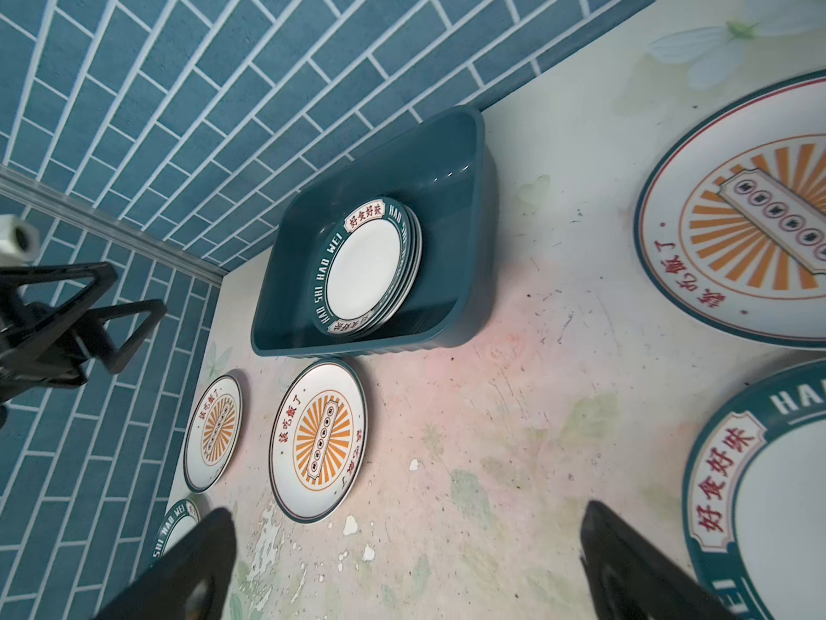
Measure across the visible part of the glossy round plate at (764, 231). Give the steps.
True size: about 17.8 cm
Edges: (764, 89), (764, 341)
Size in pixels = 341 - 89 = 252 px
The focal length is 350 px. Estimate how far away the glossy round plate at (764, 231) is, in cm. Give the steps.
Distance = focal length * true size / size in pixels = 350 * 17.8 / 252 = 24.7 cm
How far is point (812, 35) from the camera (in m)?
0.263
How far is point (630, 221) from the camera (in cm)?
30.0
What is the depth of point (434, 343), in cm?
33.5
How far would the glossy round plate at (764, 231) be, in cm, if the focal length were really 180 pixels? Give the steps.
Distance = focal length * true size / size in pixels = 180 * 17.8 / 252 = 12.7 cm
